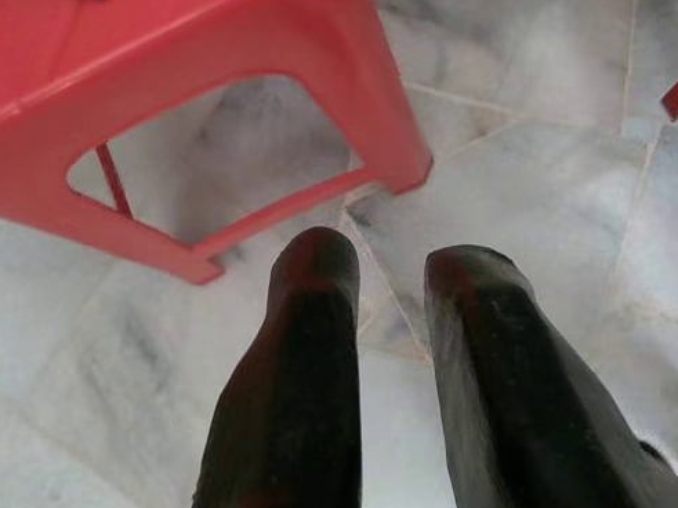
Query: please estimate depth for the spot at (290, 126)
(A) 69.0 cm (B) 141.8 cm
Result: (A)
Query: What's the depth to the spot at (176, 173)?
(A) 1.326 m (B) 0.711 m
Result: (B)
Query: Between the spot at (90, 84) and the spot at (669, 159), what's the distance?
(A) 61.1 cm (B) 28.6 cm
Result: (A)
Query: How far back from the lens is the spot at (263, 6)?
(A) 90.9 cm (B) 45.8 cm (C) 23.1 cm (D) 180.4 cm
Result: (C)
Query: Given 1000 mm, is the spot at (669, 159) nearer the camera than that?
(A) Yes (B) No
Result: (A)
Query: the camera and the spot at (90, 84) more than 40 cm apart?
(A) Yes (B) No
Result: (B)
